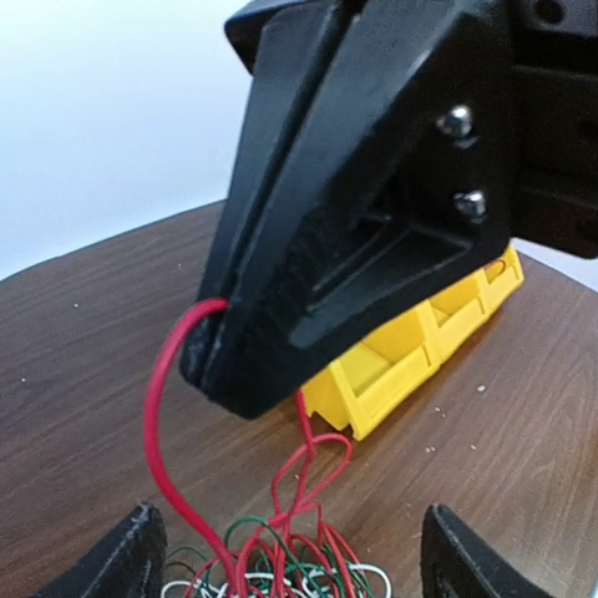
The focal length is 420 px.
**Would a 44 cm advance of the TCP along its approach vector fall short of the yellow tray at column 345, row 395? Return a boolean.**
false

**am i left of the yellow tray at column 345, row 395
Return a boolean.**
true

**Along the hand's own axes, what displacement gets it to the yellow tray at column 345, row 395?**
right: 3.8 cm, down: 8.9 cm, forward: 18.1 cm

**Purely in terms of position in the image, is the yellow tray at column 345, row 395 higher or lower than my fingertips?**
higher

